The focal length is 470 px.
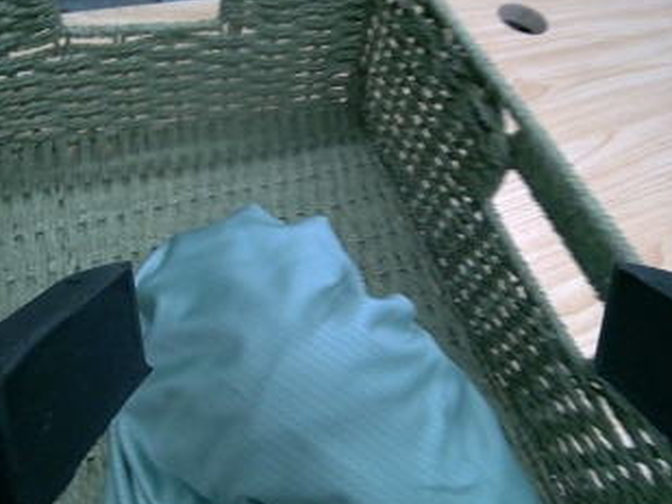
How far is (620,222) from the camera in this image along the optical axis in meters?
0.331

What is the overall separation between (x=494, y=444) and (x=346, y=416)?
6.8 cm

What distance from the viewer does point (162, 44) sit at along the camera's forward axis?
257mm

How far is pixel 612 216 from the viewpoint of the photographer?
0.333 meters

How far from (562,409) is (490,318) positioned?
0.052 m

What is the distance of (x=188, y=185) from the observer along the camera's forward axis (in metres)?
0.279

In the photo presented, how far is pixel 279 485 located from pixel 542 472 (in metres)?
0.142

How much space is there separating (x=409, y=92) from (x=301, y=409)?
0.183 m

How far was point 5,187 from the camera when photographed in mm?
258

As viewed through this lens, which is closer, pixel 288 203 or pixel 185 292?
pixel 185 292

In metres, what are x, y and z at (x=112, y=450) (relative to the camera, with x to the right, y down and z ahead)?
(-0.088, 0.079, 0.183)

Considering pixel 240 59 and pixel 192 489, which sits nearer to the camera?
pixel 192 489

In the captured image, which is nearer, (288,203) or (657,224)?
(288,203)

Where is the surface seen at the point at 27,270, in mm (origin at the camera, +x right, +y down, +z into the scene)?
(-158, 9, 235)

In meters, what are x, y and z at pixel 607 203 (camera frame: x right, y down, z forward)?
(0.193, -0.035, 0.339)

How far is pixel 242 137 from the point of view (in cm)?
30.6

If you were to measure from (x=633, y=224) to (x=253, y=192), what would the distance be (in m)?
0.261

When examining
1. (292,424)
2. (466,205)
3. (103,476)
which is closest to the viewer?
(292,424)

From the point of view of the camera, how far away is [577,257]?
0.170 meters

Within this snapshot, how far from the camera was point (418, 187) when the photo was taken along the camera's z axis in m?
0.272

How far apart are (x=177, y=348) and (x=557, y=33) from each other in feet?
1.502

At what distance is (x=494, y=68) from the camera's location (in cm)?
19.4

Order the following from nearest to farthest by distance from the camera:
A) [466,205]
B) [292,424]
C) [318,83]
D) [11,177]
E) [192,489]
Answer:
1. [292,424]
2. [192,489]
3. [466,205]
4. [11,177]
5. [318,83]
